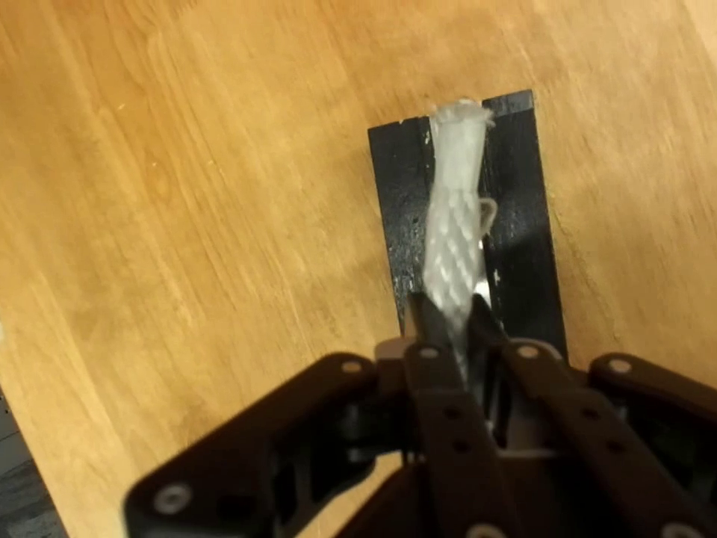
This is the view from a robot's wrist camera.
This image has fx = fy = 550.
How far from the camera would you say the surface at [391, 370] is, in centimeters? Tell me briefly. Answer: The distance from the camera to the surface at [391, 370] is 12.9 cm.
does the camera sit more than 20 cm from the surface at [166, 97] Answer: Yes
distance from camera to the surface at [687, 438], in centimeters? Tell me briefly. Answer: Along the camera's viewing axis, the surface at [687, 438] is 10.6 cm out.
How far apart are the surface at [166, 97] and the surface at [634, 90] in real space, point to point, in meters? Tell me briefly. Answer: The surface at [634, 90] lies at a distance from the surface at [166, 97] of about 0.249 m.
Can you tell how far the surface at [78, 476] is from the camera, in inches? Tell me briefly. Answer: From where the picture was taken, the surface at [78, 476] is about 14.1 in away.
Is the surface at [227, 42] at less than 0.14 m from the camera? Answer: No
